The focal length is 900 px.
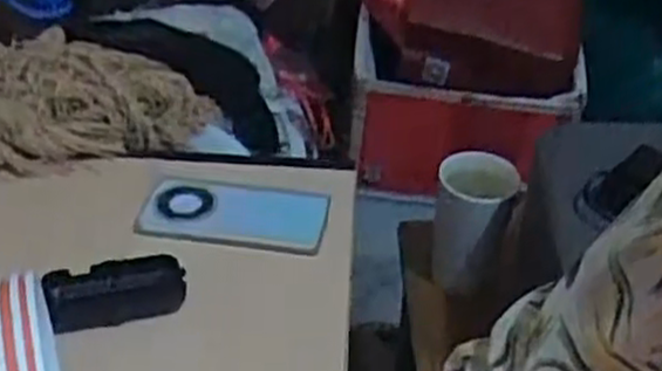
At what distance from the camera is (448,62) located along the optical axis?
5.074 ft

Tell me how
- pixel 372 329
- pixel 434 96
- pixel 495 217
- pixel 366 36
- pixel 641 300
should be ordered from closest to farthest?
pixel 641 300 → pixel 495 217 → pixel 372 329 → pixel 434 96 → pixel 366 36

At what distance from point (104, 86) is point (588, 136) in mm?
499

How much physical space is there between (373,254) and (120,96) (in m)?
0.693

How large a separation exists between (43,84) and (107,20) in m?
0.519

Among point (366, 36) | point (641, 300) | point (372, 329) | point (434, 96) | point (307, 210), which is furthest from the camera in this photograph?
point (366, 36)

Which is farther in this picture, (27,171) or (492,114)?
(492,114)

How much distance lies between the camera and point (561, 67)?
5.418ft

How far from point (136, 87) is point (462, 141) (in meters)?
0.703

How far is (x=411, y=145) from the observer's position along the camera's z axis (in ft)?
4.772

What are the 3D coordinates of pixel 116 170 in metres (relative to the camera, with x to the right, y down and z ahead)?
(-0.205, -0.014, 0.866)

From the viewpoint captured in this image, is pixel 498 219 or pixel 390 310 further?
pixel 390 310

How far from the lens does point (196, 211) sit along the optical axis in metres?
0.811

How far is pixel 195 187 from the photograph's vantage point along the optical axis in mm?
835

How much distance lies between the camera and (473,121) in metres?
1.440

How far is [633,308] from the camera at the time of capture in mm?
361

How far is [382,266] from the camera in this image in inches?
59.15

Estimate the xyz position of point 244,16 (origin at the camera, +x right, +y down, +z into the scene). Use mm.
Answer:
(-137, -267, 1437)

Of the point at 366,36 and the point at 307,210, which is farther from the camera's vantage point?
the point at 366,36

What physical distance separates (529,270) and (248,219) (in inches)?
14.71

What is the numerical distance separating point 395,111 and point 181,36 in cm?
35.4

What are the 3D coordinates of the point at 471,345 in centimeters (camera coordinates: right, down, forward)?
(7.1, 8.1, 44.9)

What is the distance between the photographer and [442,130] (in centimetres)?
145.4
